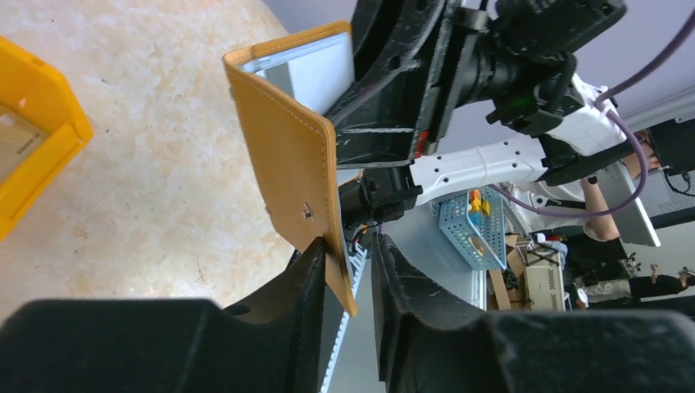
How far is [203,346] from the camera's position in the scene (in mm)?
35

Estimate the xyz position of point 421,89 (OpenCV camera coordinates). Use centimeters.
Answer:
(4.0, -6.2, 20.6)

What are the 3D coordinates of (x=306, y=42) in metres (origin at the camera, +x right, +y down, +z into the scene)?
(-0.023, -0.076, 0.174)

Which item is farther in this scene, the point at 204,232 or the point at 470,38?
the point at 204,232

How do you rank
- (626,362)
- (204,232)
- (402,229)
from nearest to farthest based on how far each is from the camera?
(626,362), (204,232), (402,229)

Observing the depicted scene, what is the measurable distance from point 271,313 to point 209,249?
0.367 meters

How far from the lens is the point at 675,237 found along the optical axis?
3.659 metres

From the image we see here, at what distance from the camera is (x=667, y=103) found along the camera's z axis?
2.130 feet

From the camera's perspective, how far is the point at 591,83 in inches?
25.94

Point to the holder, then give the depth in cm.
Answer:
[287,155], 14.6 cm

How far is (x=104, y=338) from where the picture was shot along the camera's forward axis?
3.4cm

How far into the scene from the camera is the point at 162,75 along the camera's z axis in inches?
17.22

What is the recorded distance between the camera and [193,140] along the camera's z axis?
1.447ft

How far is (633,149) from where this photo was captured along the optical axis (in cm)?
43.7

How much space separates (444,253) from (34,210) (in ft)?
2.496

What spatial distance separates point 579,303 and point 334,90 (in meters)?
4.252

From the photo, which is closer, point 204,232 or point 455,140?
point 204,232

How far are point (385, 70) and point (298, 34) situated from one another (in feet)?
0.161
